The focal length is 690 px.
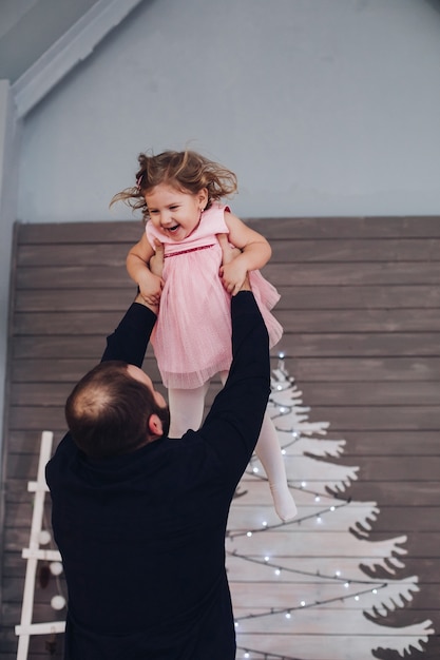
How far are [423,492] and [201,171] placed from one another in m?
1.98

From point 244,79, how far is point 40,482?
6.93ft

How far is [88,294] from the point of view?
10.7ft

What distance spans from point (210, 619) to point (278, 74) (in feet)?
8.82

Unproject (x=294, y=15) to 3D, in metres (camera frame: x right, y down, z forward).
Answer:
(0.37, -1.55, 3.40)

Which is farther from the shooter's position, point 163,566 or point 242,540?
point 242,540

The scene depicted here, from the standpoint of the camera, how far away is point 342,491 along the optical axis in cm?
305

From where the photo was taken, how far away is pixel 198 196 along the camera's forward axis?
173 cm

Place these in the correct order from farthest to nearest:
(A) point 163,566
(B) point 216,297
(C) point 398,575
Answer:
(C) point 398,575, (B) point 216,297, (A) point 163,566

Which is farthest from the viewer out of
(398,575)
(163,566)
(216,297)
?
(398,575)

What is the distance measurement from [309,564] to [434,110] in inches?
86.3

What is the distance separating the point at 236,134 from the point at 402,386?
1.43 m

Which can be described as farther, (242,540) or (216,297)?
(242,540)

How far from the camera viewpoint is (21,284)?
10.8ft

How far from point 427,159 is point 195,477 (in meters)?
2.49

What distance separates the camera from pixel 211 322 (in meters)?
1.72

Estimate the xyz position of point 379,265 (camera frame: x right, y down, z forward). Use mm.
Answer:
(734, -299, 3197)

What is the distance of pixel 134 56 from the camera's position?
3.44 meters

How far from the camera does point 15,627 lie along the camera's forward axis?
2955 millimetres

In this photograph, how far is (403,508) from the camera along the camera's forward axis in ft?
9.97

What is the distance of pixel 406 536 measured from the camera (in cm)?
302

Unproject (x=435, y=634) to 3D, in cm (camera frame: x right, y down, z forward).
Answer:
(92, 130, 297)

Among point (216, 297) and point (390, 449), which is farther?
point (390, 449)
